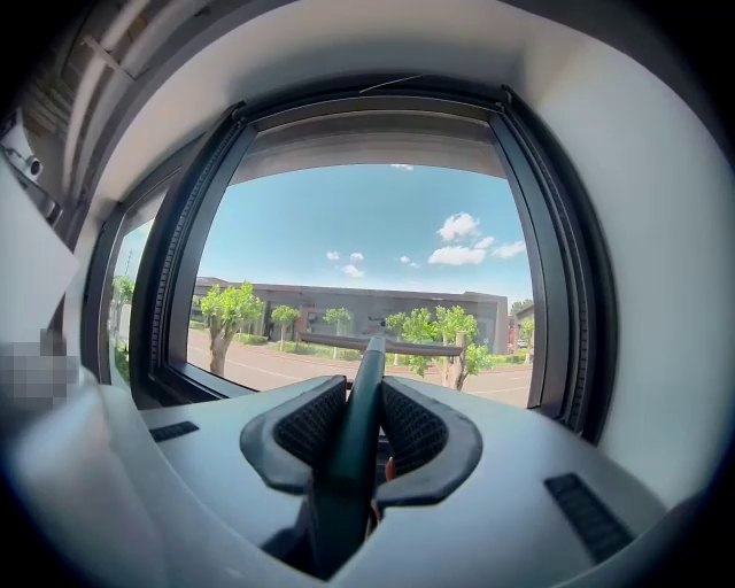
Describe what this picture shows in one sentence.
A gripper holds a T-shaped tool that looks like a squeegee up to a dark-framed window, with leafy trees, a long low building and a blue sky outside.
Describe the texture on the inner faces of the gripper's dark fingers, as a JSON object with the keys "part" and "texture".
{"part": "inner faces of the gripper fingers", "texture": "a fine, grid-like textured surface"}
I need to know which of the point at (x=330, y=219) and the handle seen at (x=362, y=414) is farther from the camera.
The point at (x=330, y=219), I'd say.
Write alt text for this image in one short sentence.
Fisheye view of a gripper holding a T-shaped tool in front of a window on a sunny day.
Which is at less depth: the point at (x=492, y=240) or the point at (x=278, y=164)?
The point at (x=492, y=240), it seems.
